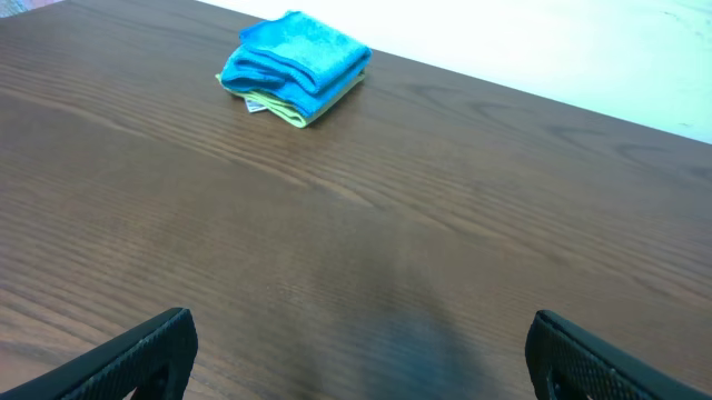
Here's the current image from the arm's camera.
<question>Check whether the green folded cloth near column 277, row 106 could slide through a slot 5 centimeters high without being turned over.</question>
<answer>Yes.</answer>
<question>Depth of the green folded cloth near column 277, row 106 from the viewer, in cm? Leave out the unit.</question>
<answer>38.0</answer>
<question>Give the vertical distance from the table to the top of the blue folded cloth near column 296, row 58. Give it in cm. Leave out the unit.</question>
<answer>7.1</answer>
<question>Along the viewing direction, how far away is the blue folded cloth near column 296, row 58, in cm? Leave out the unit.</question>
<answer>35.3</answer>
